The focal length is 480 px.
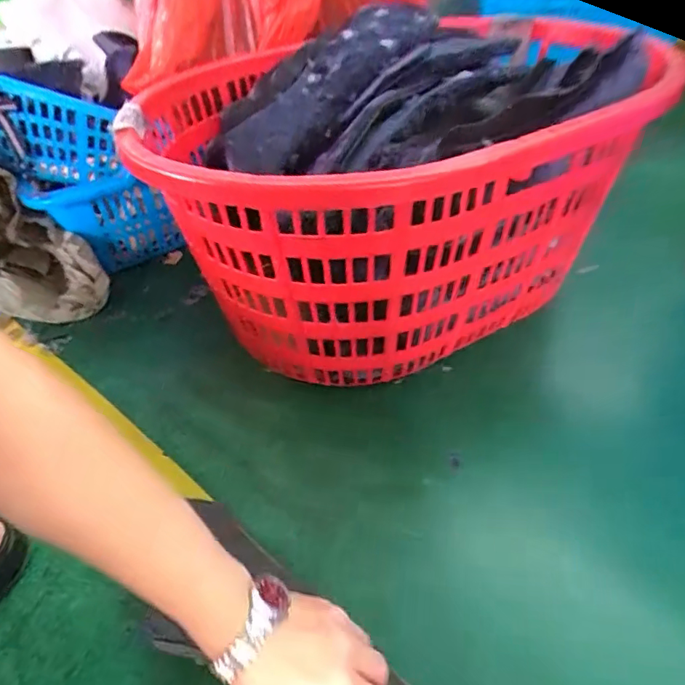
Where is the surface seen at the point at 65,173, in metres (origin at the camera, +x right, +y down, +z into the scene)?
(-0.428, -0.261, 0.727)

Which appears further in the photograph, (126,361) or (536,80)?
(126,361)

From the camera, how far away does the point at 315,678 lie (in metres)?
0.293

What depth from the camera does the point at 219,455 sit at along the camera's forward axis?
0.553 m

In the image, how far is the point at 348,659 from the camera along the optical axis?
1.009ft

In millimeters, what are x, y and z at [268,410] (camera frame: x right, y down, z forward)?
(-91, 83, 596)

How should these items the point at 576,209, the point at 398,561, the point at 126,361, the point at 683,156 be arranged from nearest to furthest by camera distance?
1. the point at 398,561
2. the point at 576,209
3. the point at 126,361
4. the point at 683,156

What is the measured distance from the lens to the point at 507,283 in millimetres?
553

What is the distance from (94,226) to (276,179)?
533 mm

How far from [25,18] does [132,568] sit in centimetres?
107.0

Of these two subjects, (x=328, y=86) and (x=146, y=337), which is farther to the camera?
(x=146, y=337)

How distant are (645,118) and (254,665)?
1.731 feet

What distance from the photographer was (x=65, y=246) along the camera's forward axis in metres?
0.738

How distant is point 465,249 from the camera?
45.9 centimetres

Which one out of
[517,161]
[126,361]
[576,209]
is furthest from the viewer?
[126,361]

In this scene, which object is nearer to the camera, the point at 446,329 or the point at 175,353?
the point at 446,329

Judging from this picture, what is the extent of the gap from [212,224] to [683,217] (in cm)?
101.8

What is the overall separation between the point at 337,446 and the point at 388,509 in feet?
0.296

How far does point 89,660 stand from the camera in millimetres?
406

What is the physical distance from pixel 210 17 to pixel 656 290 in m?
0.737

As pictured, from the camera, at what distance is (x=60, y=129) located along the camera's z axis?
2.221ft

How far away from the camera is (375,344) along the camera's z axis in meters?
0.531

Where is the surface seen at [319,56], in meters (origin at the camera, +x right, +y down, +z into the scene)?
(-0.028, -0.346, 0.575)
